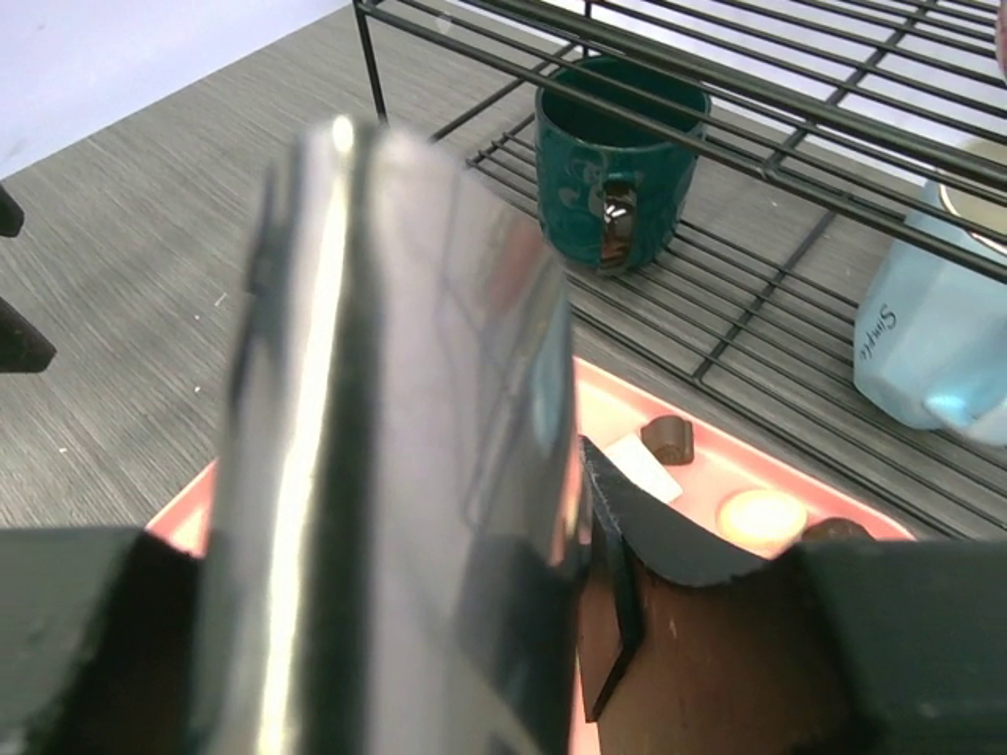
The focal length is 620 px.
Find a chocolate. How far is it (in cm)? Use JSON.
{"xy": [666, 436], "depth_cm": 28.6}
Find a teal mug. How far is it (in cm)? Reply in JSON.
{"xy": [614, 180], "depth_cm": 29.5}
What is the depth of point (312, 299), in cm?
7.1
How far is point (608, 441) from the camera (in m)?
0.305
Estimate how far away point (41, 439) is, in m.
0.328
